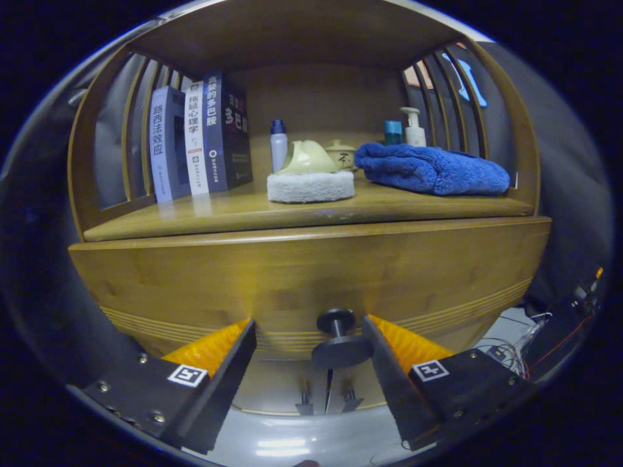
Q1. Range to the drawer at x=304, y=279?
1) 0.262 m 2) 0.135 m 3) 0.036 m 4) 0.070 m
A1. 2

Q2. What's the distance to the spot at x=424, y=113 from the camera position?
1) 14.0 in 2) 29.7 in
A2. 1

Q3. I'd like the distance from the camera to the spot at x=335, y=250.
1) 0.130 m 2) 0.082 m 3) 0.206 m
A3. 1

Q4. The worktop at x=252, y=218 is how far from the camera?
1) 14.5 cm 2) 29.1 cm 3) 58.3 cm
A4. 1

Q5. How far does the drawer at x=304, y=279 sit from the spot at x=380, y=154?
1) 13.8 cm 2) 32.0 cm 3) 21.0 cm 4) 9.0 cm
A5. 3

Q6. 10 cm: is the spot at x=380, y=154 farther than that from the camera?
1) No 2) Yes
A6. 2

